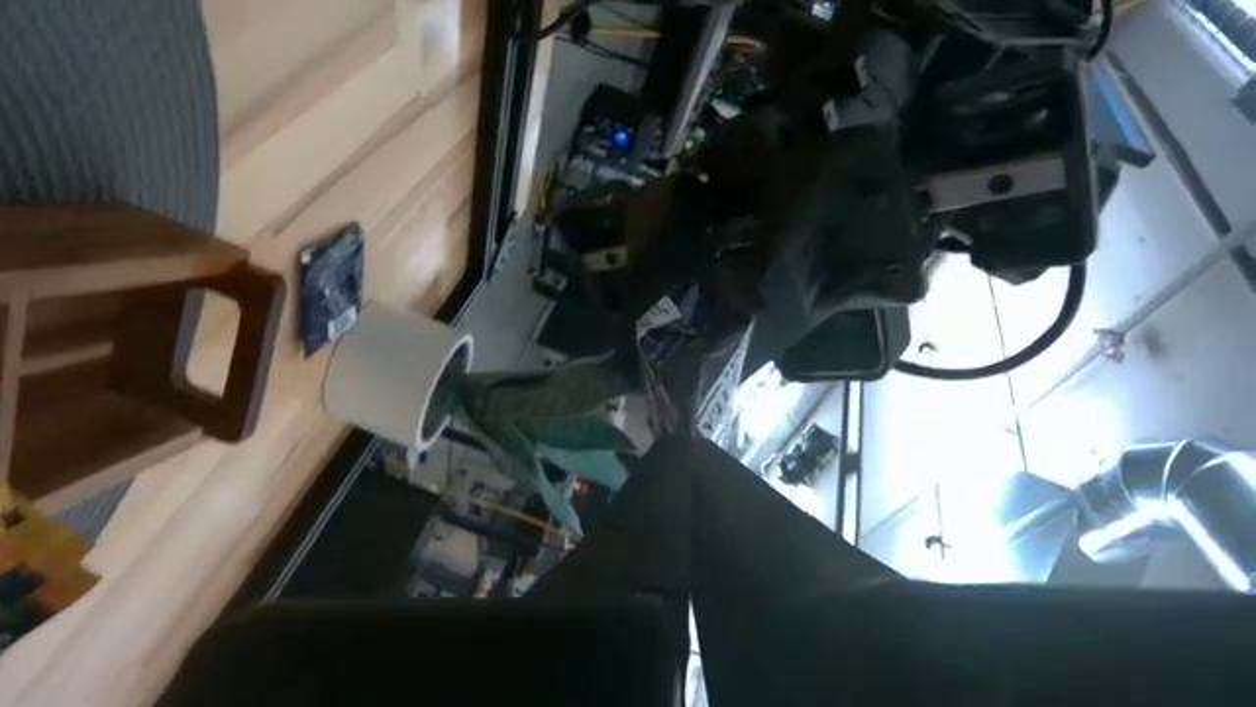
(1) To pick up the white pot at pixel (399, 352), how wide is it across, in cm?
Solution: 7.7
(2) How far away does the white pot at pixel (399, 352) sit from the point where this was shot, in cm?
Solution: 45.0
